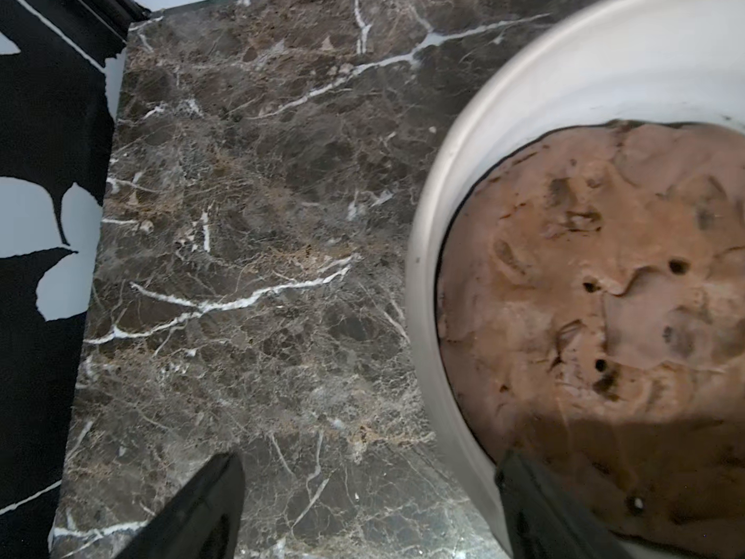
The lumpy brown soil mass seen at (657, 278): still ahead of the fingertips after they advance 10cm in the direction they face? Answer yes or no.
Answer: no
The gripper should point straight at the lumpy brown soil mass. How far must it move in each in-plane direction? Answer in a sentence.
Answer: Pointing the fingers straight at the lumpy brown soil mass calls for a shift of 12.6cm to the right and 1.6cm up.
